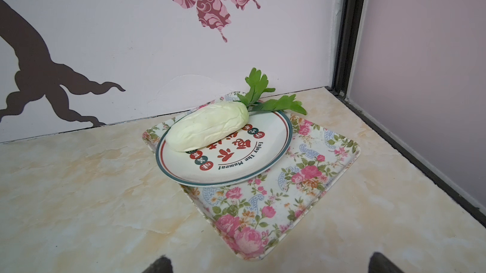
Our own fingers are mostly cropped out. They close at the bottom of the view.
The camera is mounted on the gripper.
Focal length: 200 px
the plate at (230, 161) lateral displacement from the gripper axis: Left by 6.0 cm
camera range to the plate at (230, 161): 29.4 cm
